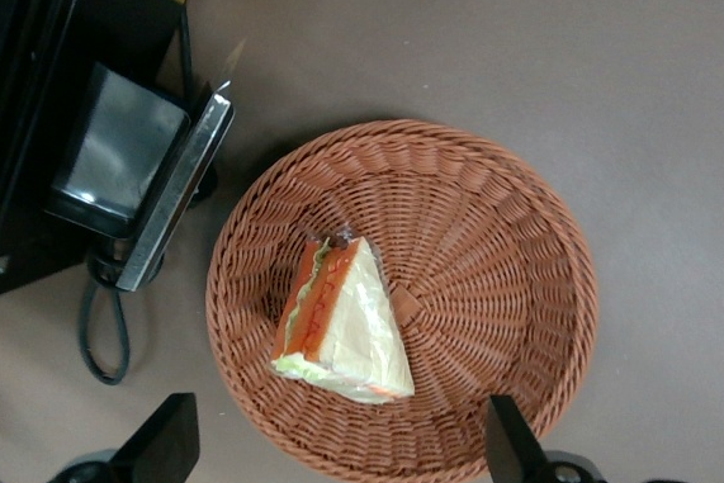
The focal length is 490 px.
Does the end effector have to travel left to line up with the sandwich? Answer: Yes.
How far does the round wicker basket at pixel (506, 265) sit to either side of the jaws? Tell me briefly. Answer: Estimate: 11.3cm right.
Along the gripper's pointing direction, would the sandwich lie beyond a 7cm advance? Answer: Yes.
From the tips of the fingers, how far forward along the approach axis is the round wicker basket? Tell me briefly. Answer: It's 23.4cm.
